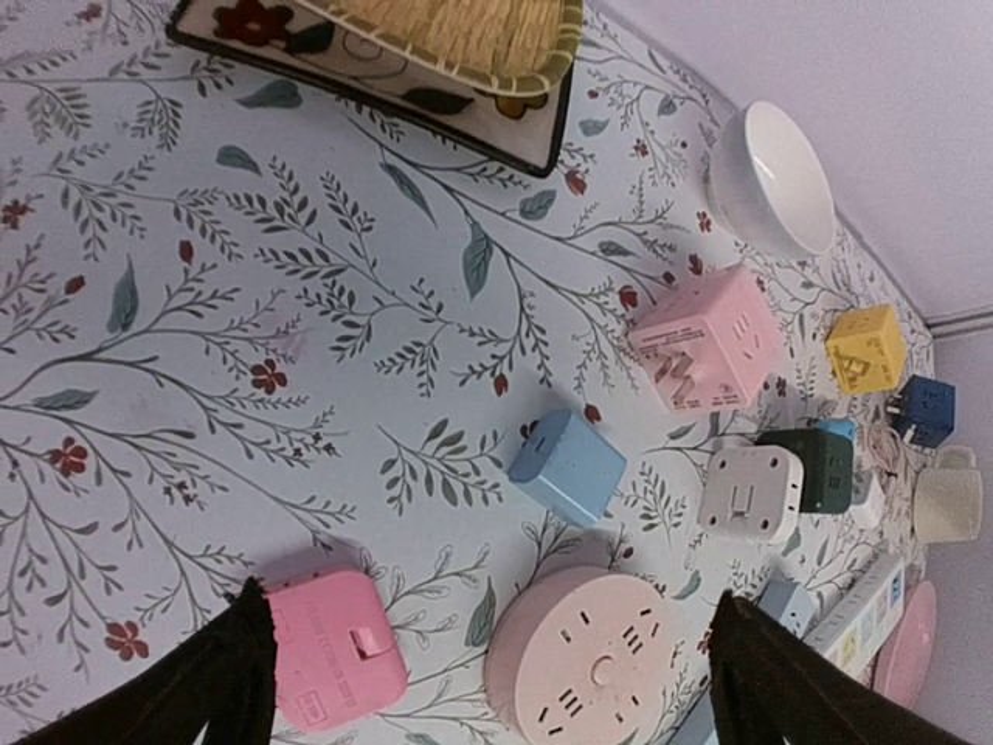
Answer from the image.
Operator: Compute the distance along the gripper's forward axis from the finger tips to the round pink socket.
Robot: ~7.3 centimeters
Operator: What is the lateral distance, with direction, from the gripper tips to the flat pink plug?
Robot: left by 6.8 centimeters
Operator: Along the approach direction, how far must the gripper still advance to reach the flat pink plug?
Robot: ~5.1 centimeters
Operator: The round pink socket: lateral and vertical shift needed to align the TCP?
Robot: right by 5.0 centimeters, then down by 14.4 centimeters
